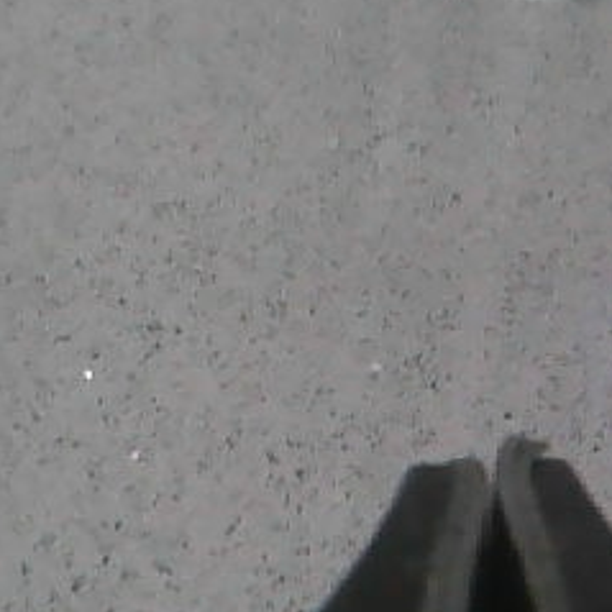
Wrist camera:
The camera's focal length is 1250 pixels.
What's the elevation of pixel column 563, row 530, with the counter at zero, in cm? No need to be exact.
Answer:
Its height is 24 centimetres.
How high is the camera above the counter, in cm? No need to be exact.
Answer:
The camera is at 33 centimetres.
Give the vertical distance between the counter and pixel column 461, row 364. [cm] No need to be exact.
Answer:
Its height is 0 centimetres.
